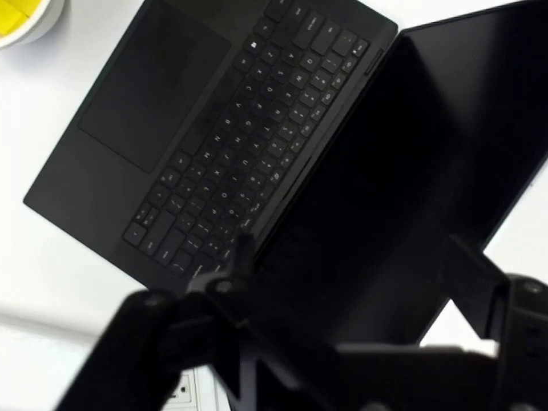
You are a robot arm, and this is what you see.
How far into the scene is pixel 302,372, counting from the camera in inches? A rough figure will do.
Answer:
3 inches
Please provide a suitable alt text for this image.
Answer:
Overhead view of an open black laptop on a white surface, partly blocked by a dark gripper.
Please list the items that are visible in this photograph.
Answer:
An open black laptop, a white container with something yellow in it, part of a power outlet, and a dark gripper are visible.
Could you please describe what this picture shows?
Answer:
The picture shows an open black laptop lying on a white surface, seen from above, with dark gripper parts in the foreground.
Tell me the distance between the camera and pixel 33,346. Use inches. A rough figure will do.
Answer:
17 inches
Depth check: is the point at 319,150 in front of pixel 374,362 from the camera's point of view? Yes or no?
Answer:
No
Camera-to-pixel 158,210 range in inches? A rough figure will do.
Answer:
16 inches
